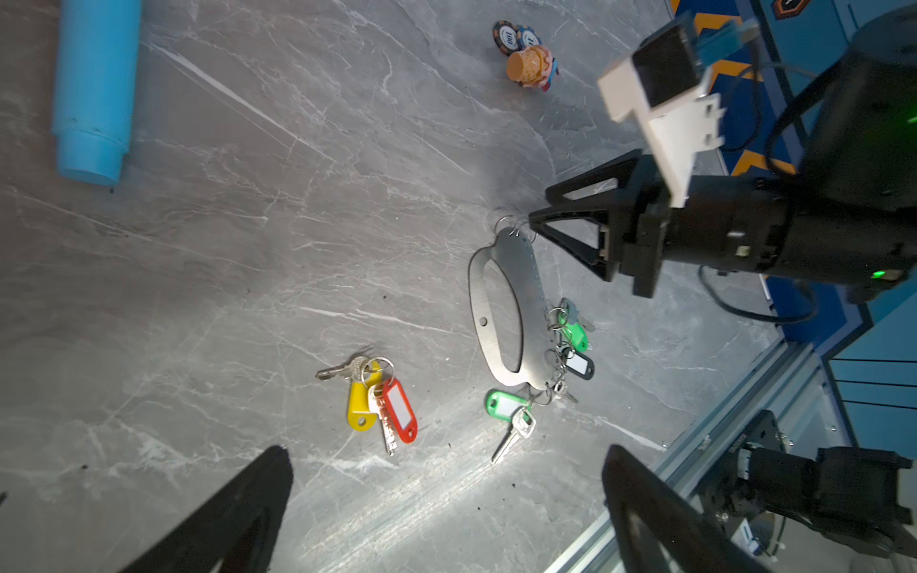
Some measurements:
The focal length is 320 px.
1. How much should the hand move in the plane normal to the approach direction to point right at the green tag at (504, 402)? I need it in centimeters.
Aligning the claw with the green tag at (504, 402) in the gripper's frame takes 5.6 centimeters to the right and 13.9 centimeters down.
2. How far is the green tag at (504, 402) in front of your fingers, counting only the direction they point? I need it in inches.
The green tag at (504, 402) lies ahead of the gripper tips, along the gripper axis, by 6.1 inches.
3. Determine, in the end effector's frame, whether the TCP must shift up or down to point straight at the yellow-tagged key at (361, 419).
For pointing at the yellow-tagged key at (361, 419), the required vertical shift in gripper coordinates is down.
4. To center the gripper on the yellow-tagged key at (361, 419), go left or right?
Relative to the end effector, the yellow-tagged key at (361, 419) falls on the left.
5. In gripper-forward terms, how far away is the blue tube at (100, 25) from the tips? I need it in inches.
The remaining forward travel before the fingers are even with the blue tube at (100, 25) is 6.8 inches.
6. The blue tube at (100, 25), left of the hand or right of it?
Measured against the claw, the blue tube at (100, 25) lies left.
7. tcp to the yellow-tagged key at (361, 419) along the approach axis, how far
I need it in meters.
In the pointing direction, the distance still to close between the jaws and the yellow-tagged key at (361, 419) is 0.114 meters.
